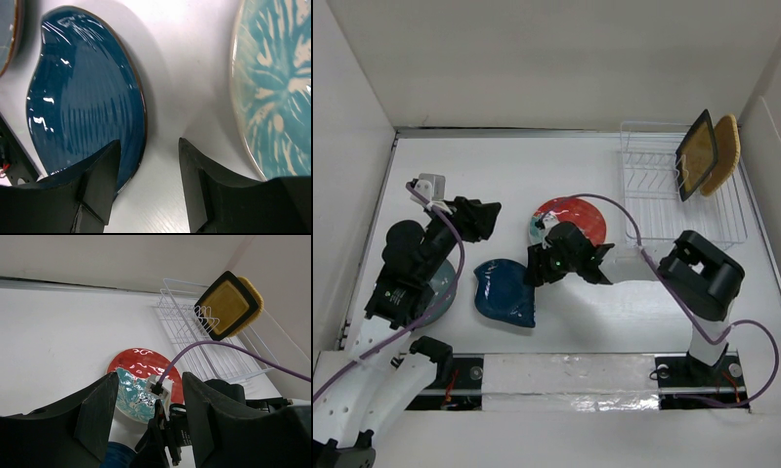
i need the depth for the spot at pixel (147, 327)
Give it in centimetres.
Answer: 64.0
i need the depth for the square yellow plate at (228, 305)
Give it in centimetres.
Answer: 67.5
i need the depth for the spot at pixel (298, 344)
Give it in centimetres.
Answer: 70.8
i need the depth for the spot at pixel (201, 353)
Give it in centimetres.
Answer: 68.5
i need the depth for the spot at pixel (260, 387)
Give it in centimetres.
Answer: 71.3
